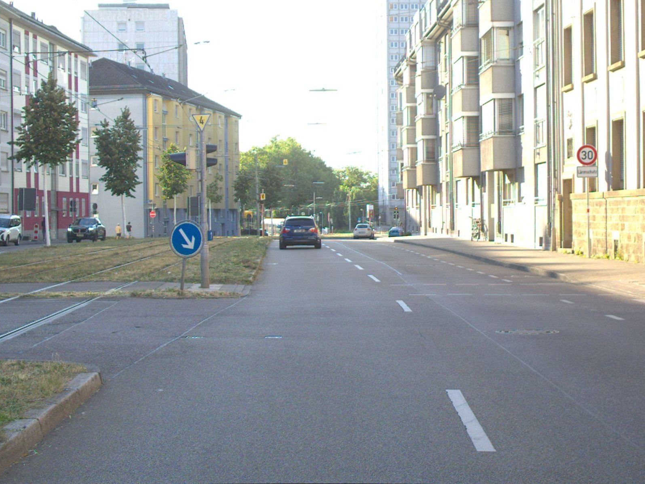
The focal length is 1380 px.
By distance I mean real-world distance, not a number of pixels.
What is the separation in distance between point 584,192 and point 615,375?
3047 cm

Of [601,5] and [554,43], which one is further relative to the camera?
[554,43]

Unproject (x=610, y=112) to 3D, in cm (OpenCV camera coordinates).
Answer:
(832, -371, 3992)

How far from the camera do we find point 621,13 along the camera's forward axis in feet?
126

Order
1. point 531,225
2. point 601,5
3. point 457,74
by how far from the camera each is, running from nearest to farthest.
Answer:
point 601,5, point 531,225, point 457,74

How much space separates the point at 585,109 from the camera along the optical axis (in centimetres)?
4352

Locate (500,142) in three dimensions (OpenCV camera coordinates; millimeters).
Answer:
(7064, -3933, 54991)

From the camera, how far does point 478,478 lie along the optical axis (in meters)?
7.98

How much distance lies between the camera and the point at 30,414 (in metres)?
9.37

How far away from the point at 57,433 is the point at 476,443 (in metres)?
2.79

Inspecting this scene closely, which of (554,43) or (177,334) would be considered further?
(554,43)

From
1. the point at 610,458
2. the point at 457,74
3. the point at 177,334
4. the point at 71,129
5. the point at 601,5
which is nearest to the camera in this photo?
the point at 610,458

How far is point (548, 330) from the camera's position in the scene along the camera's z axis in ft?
57.6

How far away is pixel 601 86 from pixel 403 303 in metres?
19.9

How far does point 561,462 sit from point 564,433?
1.13 meters

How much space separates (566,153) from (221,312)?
27.1 m

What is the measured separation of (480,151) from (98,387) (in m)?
53.1

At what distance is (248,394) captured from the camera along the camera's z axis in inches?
449

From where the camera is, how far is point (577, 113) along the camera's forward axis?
44.8 meters

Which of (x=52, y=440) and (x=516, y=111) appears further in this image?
(x=516, y=111)

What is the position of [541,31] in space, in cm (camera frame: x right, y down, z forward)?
(793, -756, 5006)

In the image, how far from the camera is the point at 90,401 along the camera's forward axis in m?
10.7

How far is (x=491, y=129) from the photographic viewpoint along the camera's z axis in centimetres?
6314
